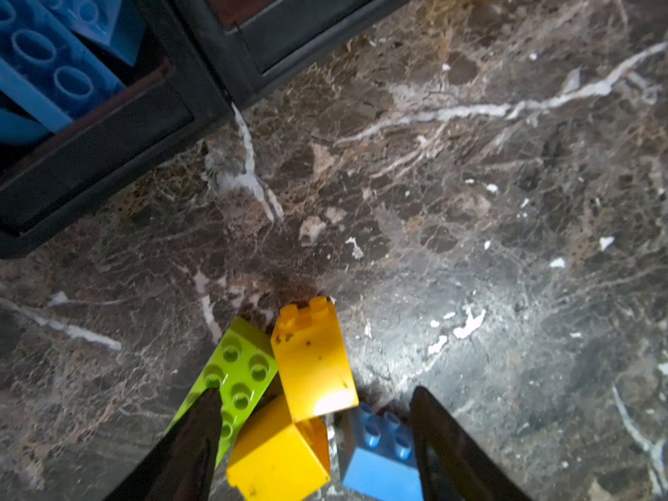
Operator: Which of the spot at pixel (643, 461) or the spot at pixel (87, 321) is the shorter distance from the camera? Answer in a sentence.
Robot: The closer one is the spot at pixel (87, 321).
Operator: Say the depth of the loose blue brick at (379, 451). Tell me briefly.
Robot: Roughly 138 millimeters from the viewpoint.
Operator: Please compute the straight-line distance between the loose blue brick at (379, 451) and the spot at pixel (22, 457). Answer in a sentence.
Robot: That's roughly 203 millimeters.
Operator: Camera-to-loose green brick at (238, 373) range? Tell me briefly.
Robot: Close to 138 millimeters.
